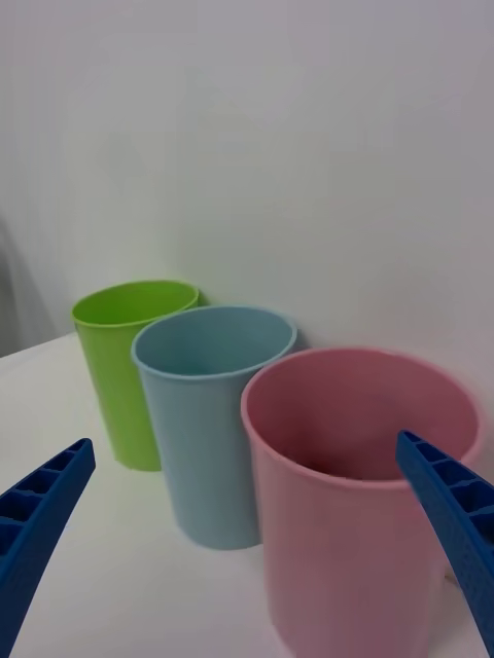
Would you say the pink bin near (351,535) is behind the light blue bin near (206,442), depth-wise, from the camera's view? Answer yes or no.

no

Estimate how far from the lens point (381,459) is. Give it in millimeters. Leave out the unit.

376

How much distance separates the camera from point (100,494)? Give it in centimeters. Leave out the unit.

51.9

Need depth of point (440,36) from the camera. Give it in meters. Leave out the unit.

0.255

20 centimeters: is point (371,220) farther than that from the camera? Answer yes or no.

yes

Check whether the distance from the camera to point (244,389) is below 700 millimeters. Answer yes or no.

yes

